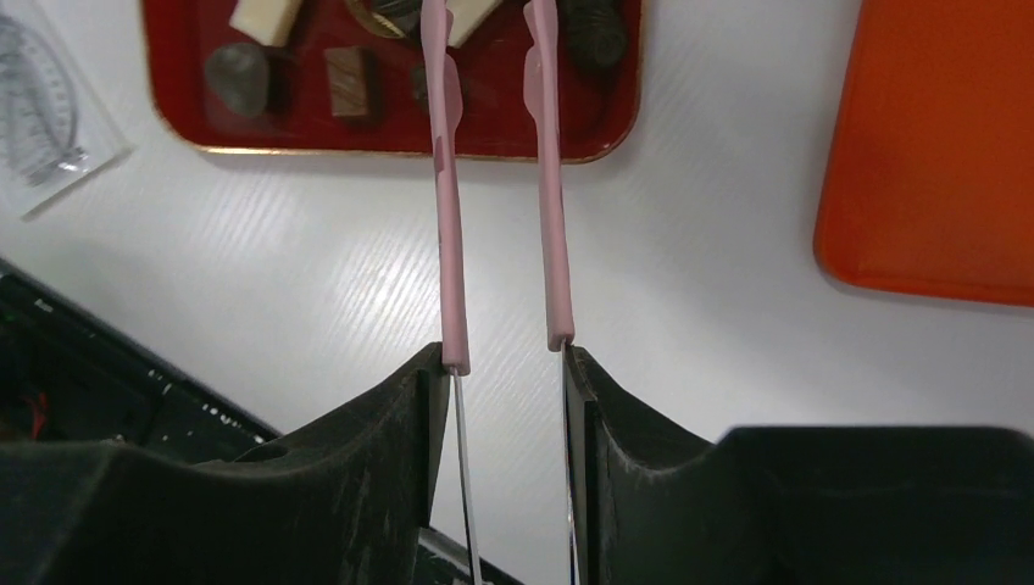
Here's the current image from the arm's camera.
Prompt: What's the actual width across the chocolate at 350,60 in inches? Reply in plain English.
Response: Maybe 0.9 inches.

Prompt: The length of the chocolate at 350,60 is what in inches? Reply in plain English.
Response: That's around 1.4 inches.

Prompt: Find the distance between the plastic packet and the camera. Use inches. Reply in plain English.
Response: 11.2 inches.

